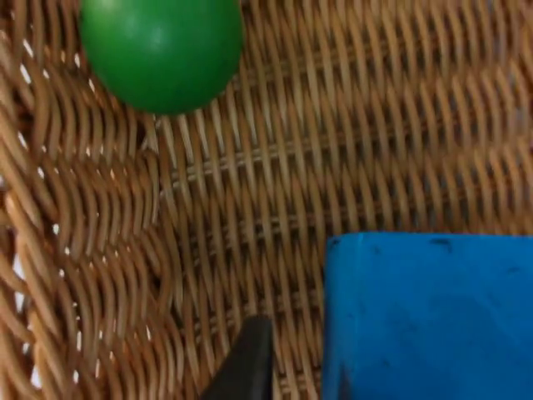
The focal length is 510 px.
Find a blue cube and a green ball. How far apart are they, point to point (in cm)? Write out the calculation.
Blue cube: pixel (428, 317), depth ≈ 11.2 cm
Green ball: pixel (162, 51), depth ≈ 12.9 cm
Offset in the image plane ≈ 8.9 cm
Depth offset = 12.9 − 11.2 = 1.7 cm
Straight-line distance = √(offset in the image plane² + depth offset²) = √(8.9² + 1.7²) = 9.1 cm
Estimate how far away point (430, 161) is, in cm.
16.8
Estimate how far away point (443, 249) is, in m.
0.114
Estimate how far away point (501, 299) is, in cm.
11.3
